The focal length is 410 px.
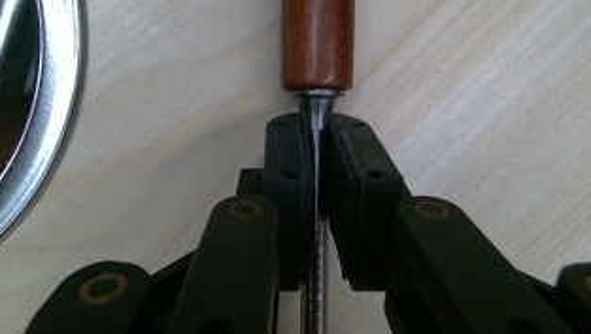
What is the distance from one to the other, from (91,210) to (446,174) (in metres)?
0.10

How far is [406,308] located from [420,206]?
19 millimetres

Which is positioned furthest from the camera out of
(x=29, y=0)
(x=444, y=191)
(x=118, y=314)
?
(x=444, y=191)

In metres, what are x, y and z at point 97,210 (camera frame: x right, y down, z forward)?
(-0.053, 0.012, 0.108)

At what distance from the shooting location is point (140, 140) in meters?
0.11

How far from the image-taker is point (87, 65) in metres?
0.10

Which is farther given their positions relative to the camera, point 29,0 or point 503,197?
point 503,197

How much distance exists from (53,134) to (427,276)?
0.308 ft

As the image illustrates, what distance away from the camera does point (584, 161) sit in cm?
12.3

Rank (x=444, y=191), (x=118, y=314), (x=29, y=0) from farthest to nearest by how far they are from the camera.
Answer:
(x=444, y=191)
(x=29, y=0)
(x=118, y=314)

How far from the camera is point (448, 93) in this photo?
115 mm

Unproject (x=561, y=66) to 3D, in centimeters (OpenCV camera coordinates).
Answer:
(7.7, -2.9, 11.8)

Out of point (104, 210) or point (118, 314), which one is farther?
point (104, 210)

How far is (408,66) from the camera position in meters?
0.11

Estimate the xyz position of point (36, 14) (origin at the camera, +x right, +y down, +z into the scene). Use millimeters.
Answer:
(-64, -38, 97)

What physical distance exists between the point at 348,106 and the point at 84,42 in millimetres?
71

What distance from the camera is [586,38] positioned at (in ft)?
0.39

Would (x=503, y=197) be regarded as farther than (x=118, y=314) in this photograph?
Yes

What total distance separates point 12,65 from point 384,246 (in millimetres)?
98

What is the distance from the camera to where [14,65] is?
0.322 ft

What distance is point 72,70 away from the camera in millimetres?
101

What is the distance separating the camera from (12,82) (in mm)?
99

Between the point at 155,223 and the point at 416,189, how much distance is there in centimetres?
7.3
